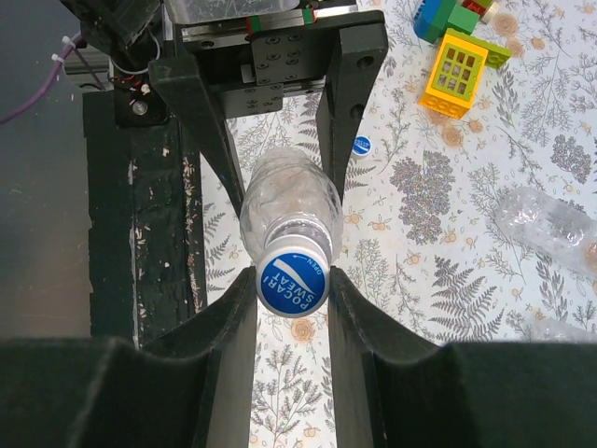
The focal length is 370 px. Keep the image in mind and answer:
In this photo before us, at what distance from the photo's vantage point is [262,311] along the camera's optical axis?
1.496ft

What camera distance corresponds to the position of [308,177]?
0.194 m

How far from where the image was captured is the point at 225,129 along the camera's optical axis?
0.666 feet

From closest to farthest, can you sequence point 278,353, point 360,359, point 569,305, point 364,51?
point 360,359 → point 364,51 → point 278,353 → point 569,305

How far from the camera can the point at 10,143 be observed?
0.475 metres

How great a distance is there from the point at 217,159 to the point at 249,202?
0.036 m

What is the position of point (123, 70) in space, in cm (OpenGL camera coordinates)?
(-22.7, 20.4, -47.0)

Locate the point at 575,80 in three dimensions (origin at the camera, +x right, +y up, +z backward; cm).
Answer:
(40.8, 21.7, -53.5)

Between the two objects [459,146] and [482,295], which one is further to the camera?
[459,146]

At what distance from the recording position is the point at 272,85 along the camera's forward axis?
20.8 cm

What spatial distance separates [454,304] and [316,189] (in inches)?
14.17

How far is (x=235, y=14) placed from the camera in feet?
0.366

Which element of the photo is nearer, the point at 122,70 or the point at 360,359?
the point at 360,359

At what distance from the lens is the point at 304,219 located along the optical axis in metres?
0.164

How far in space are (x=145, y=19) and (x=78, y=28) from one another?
177mm

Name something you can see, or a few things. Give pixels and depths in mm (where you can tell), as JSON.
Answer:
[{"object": "crumpled clear bottle", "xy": [550, 229]}, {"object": "blue-and-white bottle cap", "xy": [292, 284], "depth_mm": 136}, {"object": "loose blue cap", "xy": [362, 146], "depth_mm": 483}]

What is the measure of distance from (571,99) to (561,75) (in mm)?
40

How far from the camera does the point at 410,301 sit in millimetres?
468
